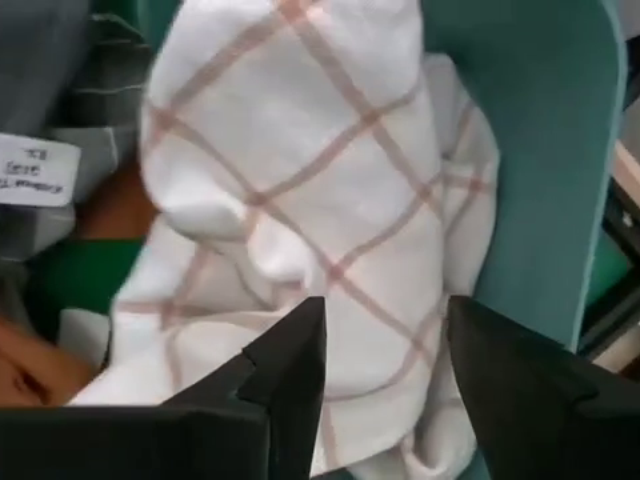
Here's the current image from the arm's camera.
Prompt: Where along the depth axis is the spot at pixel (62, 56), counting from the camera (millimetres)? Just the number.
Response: 203

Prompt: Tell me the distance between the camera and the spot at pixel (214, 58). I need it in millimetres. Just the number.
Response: 151

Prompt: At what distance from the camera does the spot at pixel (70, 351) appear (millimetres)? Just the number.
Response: 304

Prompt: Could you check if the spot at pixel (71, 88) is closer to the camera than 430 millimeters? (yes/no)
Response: yes

